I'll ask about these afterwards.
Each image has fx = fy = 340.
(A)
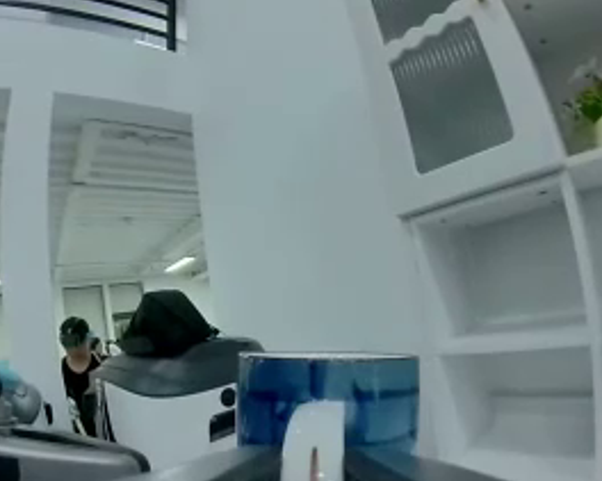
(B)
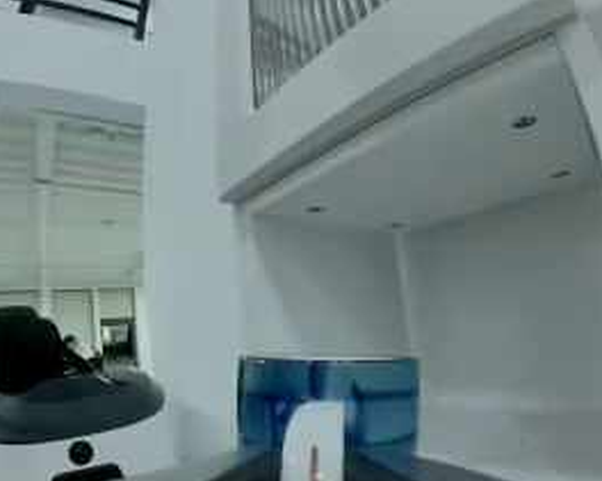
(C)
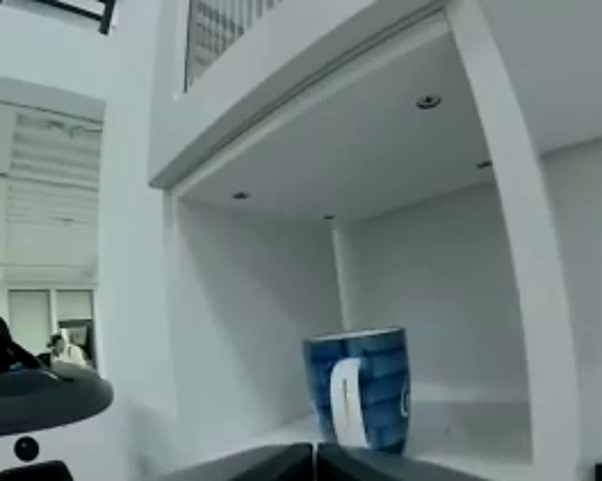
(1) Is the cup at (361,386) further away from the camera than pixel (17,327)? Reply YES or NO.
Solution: NO
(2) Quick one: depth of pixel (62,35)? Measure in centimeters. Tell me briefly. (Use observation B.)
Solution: 156.1 cm from the camera.
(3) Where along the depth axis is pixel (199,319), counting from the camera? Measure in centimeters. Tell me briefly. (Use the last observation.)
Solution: Roughly 29.6 cm from the viewpoint.
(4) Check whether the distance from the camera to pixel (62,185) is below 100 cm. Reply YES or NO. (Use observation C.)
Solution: NO
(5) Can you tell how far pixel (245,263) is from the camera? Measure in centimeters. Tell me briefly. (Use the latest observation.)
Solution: About 35.0 cm from the camera.
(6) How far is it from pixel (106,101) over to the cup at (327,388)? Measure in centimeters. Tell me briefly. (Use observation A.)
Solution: My estimate is 212.8 cm.
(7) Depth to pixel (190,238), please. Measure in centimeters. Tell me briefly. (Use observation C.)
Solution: The camera is 31.2 cm from pixel (190,238).
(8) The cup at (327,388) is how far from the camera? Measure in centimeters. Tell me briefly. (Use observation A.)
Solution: It's roughly 11.2 cm from the lens.
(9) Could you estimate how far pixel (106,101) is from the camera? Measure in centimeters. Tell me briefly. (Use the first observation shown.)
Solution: About 174.3 cm.
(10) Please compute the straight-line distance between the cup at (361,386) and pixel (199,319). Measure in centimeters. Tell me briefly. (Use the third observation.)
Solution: Best guess: 16.1 cm.
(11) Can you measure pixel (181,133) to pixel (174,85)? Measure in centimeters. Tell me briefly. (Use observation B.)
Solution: The distance is about 32.0 cm.
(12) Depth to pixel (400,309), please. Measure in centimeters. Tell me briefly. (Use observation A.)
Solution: Roughly 92.9 cm.
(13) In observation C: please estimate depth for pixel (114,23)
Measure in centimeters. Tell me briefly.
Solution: Roughly 199.2 cm.
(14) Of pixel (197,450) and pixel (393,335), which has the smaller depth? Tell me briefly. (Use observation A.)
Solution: Pixel (197,450) is closer.
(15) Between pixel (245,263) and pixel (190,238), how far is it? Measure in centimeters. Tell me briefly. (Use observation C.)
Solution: I'd say 6.4 cm.
